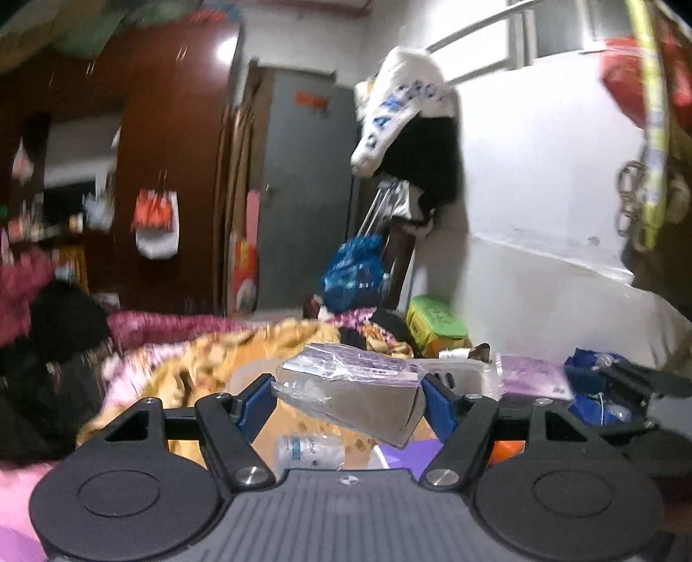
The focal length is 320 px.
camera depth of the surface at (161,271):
79.0 in
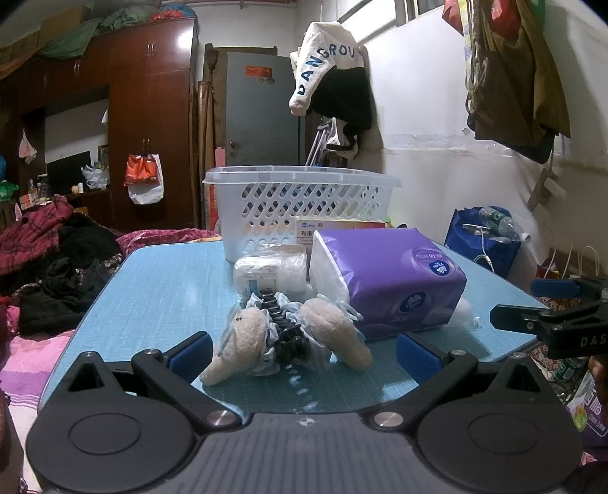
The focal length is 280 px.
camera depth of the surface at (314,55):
43.2 in
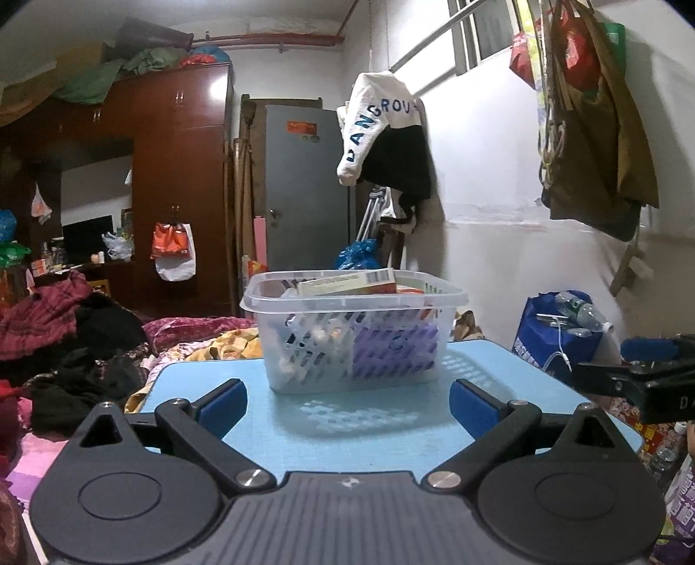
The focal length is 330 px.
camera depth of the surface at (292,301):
13.4 in
